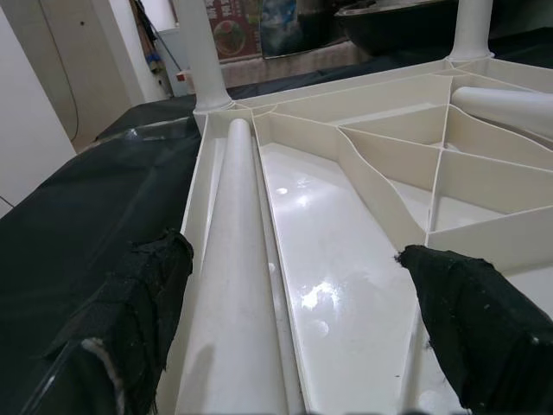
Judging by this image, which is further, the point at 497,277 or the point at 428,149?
the point at 428,149

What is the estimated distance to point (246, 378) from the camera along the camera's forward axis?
4.75 inches

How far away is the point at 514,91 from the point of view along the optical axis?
0.32 meters

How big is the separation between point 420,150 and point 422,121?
0.07 m

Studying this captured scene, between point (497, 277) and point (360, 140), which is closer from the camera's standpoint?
point (497, 277)

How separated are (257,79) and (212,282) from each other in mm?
923

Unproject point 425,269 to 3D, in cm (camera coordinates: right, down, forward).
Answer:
(3.8, 1.5, 9.2)

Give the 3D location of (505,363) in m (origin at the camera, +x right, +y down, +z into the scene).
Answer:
(0.041, 0.028, 0.064)

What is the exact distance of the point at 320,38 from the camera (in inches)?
38.34

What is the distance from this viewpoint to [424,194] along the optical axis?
256 millimetres

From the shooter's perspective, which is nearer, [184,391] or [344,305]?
[184,391]

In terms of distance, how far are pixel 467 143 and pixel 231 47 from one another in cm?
86.0

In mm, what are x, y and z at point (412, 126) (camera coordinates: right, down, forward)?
(117, -74, 312)

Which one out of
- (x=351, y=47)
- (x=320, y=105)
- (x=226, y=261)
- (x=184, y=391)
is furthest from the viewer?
(x=351, y=47)

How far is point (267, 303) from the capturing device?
0.16m

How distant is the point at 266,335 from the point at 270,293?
0.100ft

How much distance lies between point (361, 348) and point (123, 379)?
111mm

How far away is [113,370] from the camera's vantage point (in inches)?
2.42

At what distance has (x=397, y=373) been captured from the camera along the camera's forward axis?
0.14 meters

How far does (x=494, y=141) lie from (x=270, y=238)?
0.19 meters

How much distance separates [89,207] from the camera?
1.039 feet

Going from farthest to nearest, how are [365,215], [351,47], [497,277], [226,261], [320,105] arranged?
[351,47] > [320,105] > [365,215] > [226,261] > [497,277]

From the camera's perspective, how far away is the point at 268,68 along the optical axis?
981 mm
